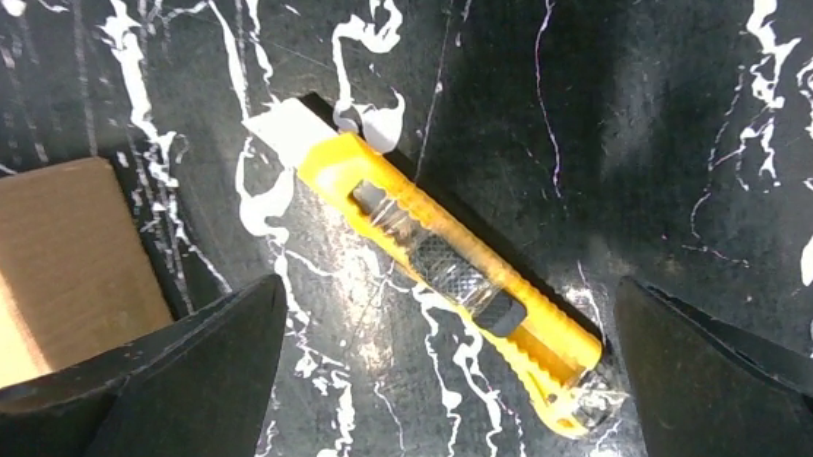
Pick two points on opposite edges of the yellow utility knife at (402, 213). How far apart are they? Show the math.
Real size ≈ 14.5 cm
Opposite edges: (286, 99), (608, 417)
Size in pixels = √((608 − 286)² + (417 − 99)²) = 453 px
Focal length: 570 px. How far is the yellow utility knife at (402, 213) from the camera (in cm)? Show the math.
Distance from the camera = focal length × real size / size in pixels = 570 × 14.5 / 453 = 18.2 cm
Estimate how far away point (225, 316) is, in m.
0.114
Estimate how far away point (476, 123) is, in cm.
17.4
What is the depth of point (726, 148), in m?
0.167
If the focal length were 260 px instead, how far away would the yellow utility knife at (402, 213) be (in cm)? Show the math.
Distance from the camera = focal length × real size / size in pixels = 260 × 14.5 / 453 = 8.3 cm
